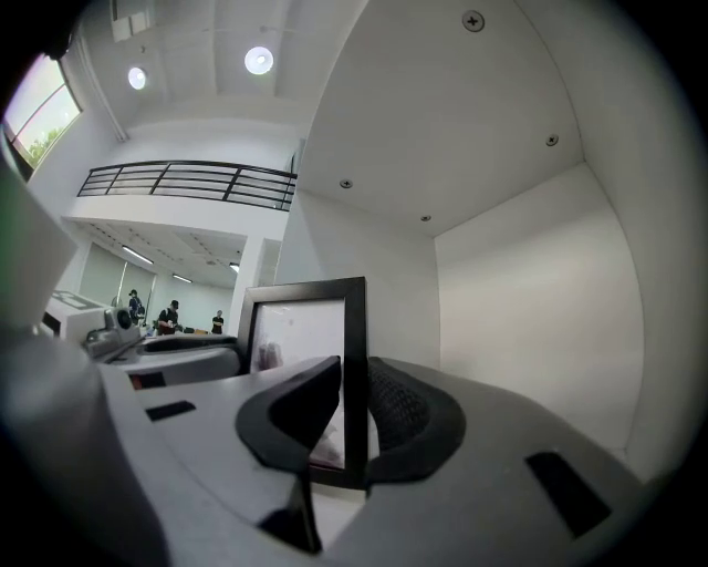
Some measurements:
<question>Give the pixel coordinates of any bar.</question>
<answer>(354, 367)</answer>
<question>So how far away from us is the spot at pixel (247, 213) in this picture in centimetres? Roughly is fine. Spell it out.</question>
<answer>One hundred ninety-two centimetres.</answer>
